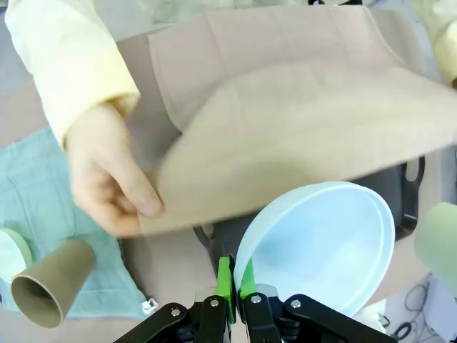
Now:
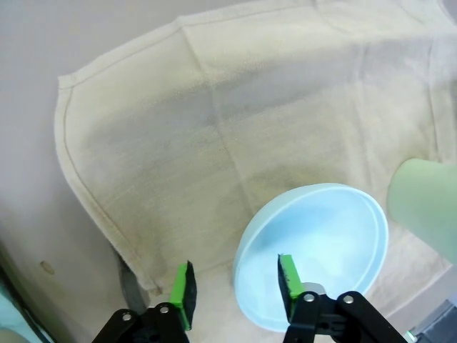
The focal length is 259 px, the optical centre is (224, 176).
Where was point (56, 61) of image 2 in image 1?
[160, 83]
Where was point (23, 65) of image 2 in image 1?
[141, 81]
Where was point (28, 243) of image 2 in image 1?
hidden
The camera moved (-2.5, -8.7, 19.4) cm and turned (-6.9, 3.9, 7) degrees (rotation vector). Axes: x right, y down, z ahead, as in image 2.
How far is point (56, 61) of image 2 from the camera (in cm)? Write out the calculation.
Same point in image 1: (160, 83)
Lens distortion: too large to triangulate
Depth ≈ 13.4 cm
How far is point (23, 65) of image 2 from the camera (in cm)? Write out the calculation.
Same point in image 1: (141, 81)
Lens distortion: too large to triangulate
Depth ≈ 12.6 cm
